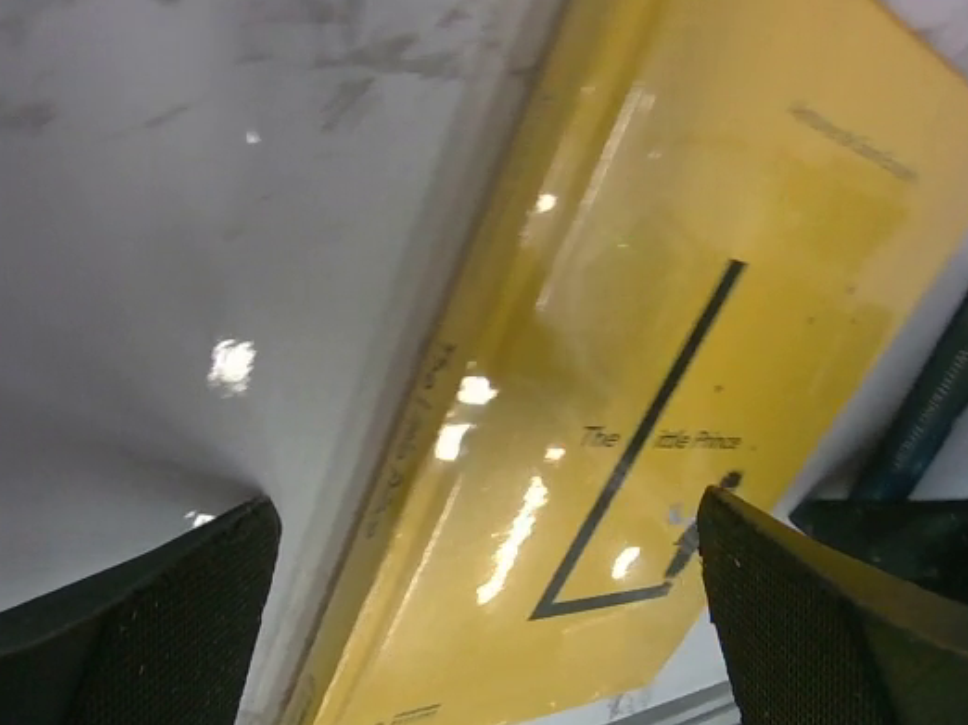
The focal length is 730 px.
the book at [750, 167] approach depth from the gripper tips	2 inches.
